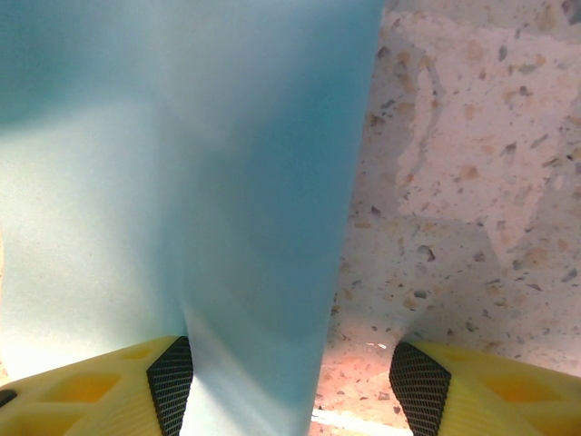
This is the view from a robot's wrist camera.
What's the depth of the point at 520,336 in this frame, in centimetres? 8.4 cm.
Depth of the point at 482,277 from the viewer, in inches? 3.2 in.
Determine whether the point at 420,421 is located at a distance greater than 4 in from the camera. Nope.
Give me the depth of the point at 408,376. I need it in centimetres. 8.7 cm.
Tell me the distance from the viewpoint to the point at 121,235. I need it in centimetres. 8.7 cm.
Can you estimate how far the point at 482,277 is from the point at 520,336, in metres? 0.019 m.
